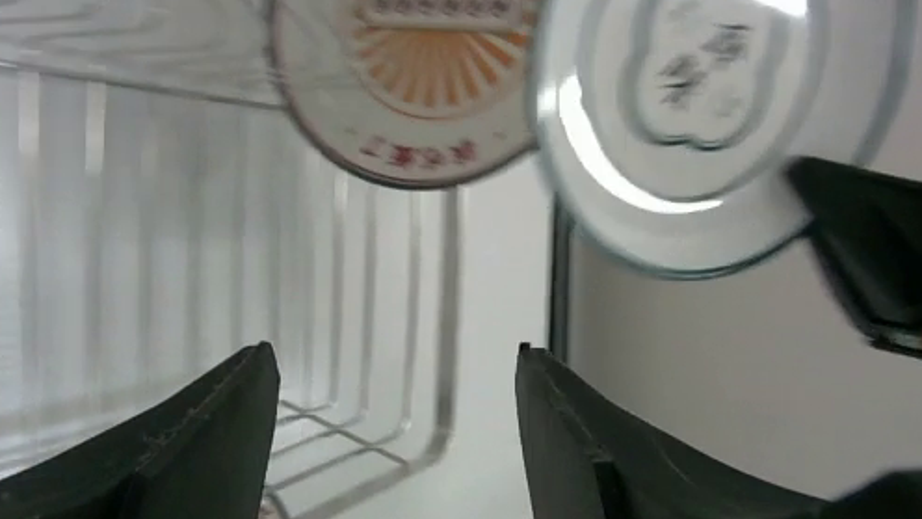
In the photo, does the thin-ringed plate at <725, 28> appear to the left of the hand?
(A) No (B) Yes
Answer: (A)
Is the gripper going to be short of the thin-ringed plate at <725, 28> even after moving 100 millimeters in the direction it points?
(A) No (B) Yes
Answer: (B)
